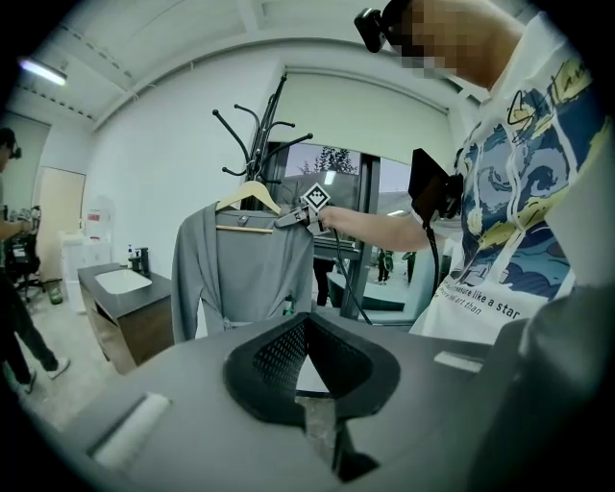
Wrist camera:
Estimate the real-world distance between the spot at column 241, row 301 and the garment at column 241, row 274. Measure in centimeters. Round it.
9 centimeters.

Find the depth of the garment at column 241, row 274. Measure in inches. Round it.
17 inches.

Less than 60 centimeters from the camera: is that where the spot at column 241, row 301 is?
Yep.

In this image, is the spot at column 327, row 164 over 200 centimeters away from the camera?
Nope.

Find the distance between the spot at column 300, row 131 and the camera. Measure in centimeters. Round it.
83 centimeters.

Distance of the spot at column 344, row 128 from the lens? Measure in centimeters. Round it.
81 centimeters.

